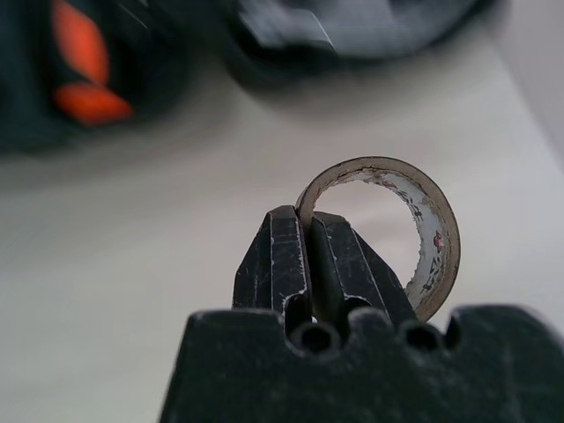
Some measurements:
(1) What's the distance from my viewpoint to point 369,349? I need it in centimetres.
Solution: 5.6 centimetres
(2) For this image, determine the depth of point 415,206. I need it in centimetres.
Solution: 10.2 centimetres
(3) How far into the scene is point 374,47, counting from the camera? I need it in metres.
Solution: 0.152 metres
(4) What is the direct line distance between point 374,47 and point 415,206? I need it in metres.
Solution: 0.086 metres
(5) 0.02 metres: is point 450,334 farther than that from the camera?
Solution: Yes
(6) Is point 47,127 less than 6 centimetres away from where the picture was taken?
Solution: No
